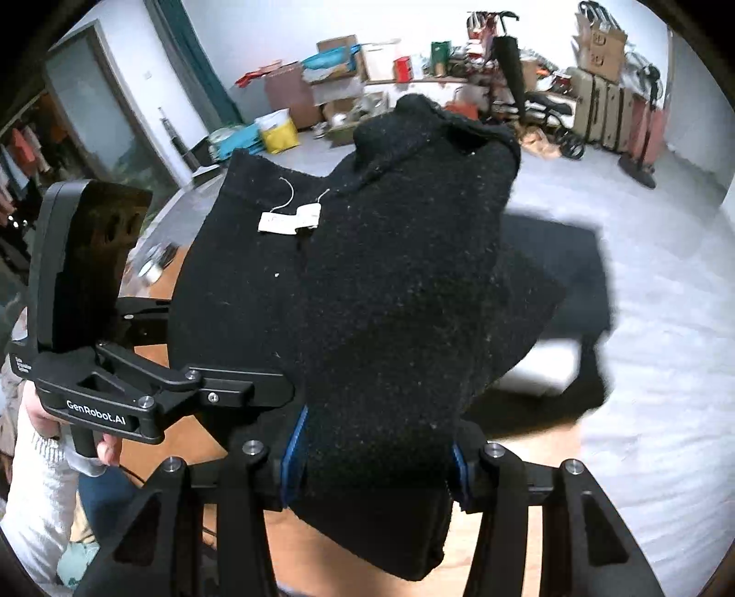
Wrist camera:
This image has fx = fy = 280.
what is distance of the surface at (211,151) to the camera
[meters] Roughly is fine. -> 2.21 meters.
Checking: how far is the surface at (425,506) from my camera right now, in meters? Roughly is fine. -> 0.08 meters.
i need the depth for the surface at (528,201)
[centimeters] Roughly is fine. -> 116 centimeters.
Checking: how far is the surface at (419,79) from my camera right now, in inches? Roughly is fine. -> 59 inches.
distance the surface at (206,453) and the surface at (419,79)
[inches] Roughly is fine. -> 94 inches.
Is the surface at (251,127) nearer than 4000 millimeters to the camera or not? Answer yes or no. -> Yes.
